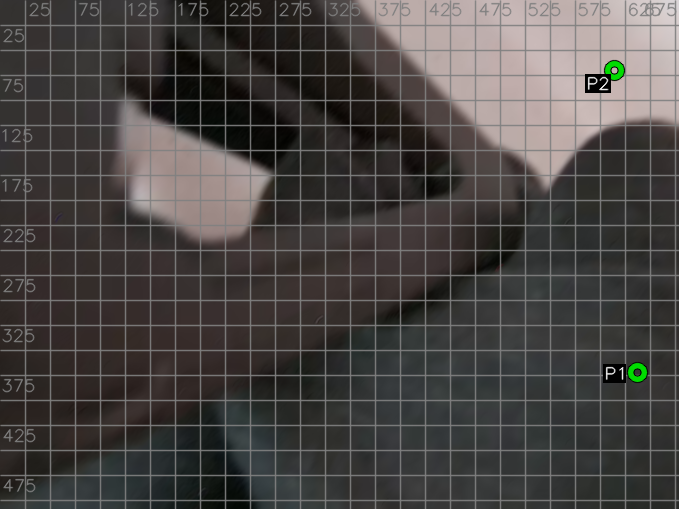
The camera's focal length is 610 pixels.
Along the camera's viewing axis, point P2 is 17 centimetres out.
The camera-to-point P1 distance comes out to 6 centimetres.
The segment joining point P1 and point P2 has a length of 13 centimetres.
